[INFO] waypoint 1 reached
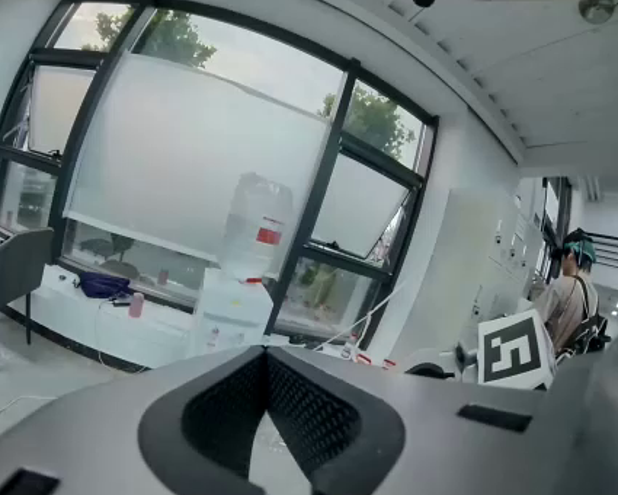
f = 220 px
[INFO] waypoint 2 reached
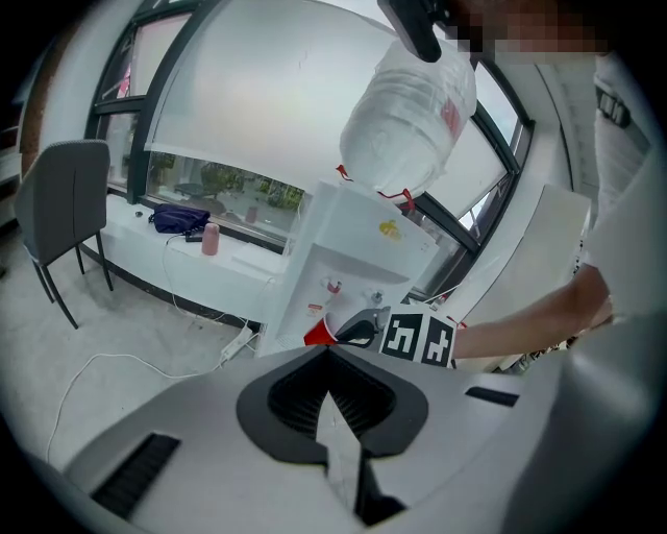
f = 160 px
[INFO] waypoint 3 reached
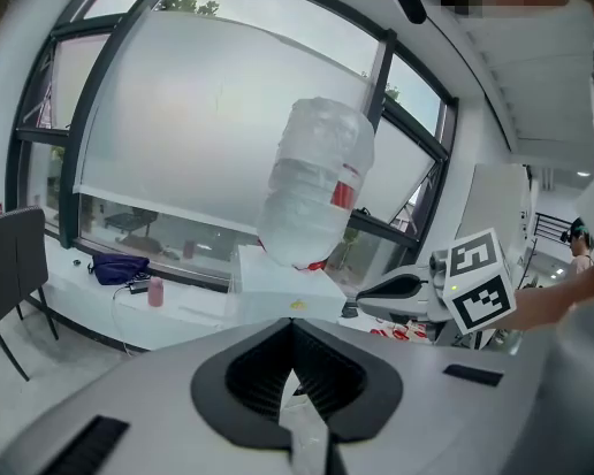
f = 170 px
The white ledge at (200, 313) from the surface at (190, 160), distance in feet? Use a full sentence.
The estimated distance from the surface at (190, 160) to the white ledge at (200, 313) is 2.6 feet.
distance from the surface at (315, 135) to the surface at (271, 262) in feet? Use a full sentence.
The vector from the surface at (315, 135) to the surface at (271, 262) has a length of 1.2 feet.
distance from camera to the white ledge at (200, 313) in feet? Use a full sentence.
The depth of the white ledge at (200, 313) is 2.5 feet.
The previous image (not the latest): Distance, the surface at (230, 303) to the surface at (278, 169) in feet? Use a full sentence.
The distance of the surface at (230, 303) from the surface at (278, 169) is about 2.5 feet.
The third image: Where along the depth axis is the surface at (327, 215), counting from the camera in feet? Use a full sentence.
The camera is separated from the surface at (327, 215) by 1.3 feet.
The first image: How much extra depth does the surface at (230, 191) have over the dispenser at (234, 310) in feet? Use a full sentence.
The depth offset of the surface at (230, 191) relative to the dispenser at (234, 310) is 1.8 feet.
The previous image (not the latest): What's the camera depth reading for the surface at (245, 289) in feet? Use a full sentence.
The camera sees the surface at (245, 289) at a depth of 2.2 feet.
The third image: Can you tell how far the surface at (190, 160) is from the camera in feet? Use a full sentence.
Along the camera's viewing axis, the surface at (190, 160) is 2.7 feet out.
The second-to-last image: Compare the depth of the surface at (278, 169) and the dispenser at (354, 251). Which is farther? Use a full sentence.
Depth comparison of the surface at (278, 169) and the dispenser at (354, 251): the farther is the surface at (278, 169).
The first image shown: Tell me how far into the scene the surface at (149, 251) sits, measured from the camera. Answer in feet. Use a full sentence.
The scene depth at the surface at (149, 251) is 4.2 feet.
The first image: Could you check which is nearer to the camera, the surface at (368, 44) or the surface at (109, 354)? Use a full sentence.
Checking the surface at (368, 44) against the surface at (109, 354), the one with less depth is the surface at (109, 354).
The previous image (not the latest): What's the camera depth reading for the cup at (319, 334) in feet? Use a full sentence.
The cup at (319, 334) is at a depth of 1.0 feet.
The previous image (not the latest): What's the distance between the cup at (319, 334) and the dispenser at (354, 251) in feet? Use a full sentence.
Going straight from the cup at (319, 334) to the dispenser at (354, 251) covers 0.6 feet.
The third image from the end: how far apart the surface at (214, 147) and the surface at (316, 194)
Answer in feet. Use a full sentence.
Between the surface at (214, 147) and the surface at (316, 194), the distance is 2.5 feet.
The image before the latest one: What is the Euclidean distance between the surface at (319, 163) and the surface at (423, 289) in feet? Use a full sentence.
The 3D distance between the surface at (319, 163) and the surface at (423, 289) comes to 4.7 feet.
